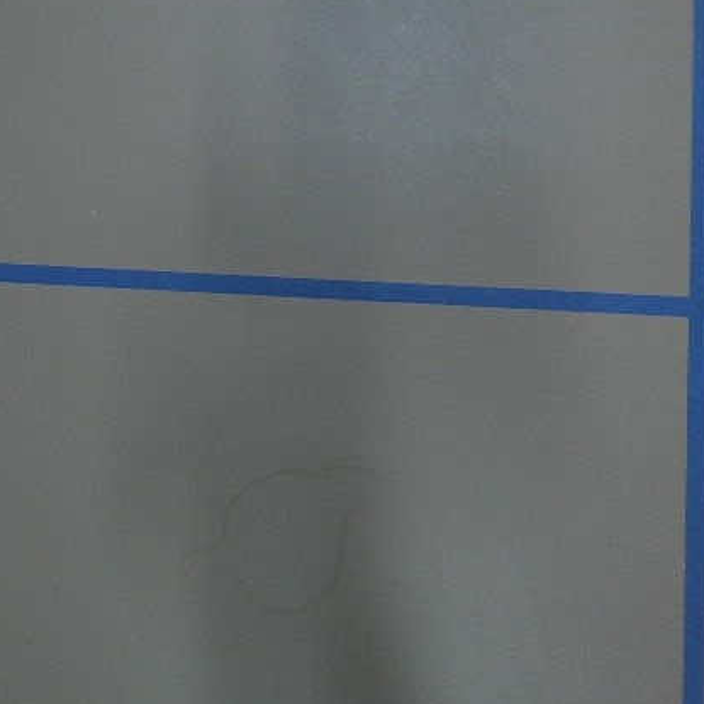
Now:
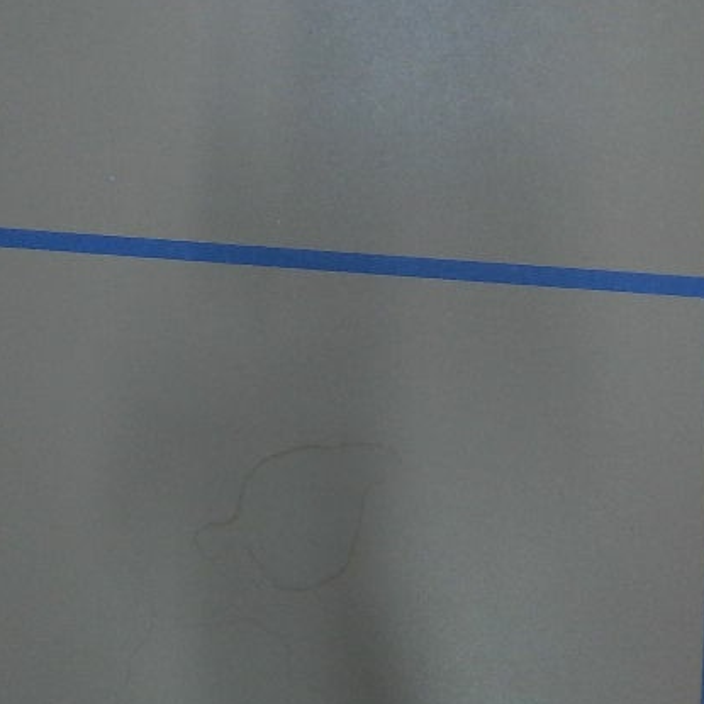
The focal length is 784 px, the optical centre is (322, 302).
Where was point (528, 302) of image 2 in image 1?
[504, 325]
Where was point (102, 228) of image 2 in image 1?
[86, 261]
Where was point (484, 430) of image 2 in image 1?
[464, 451]
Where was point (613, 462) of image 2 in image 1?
[590, 479]
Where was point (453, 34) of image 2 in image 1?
[425, 64]
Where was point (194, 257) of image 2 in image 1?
[176, 287]
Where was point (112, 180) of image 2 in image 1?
[95, 214]
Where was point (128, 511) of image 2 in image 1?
[116, 539]
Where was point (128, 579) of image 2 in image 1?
[117, 607]
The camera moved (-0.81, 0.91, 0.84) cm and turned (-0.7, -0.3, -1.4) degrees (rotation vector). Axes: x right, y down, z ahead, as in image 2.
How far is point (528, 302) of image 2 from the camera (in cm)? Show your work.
In image 1: (504, 325)
Lens distortion: small
With the camera's turn undone = (504, 325) rotated by (0.7, 0.3, 1.4) degrees = (508, 320)
Disparity in x = 508 - 528 = -20 px
Pixels from centre = 508 - 322 = 186 px
Depth = (focal length * move right - pixels from centre * move ahead) / disparity = (784 * (-0.81) - 186 * 0.84) / (-20) = (-635.04 - 156.24) / (-20) = -791.28 / (-20) = 39.6 cm
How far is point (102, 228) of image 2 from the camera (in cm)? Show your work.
In image 1: (86, 261)
Lens distortion: small
With the camera's turn undone = (86, 261) rotated by (0.7, 0.3, 1.4) degrees = (91, 246)
Disparity in y = 246 - 228 = 18 px
Pixels from centre = 246 - 302 = -56 px
Depth = (focal length * move down - pixels from centre * move ahead) / disparity = (784 * 0.91 - (-56) * 0.84) / 18 = (713.44 - (-47.04)) / 18 = 760.48 / 18 = 42.2 cm
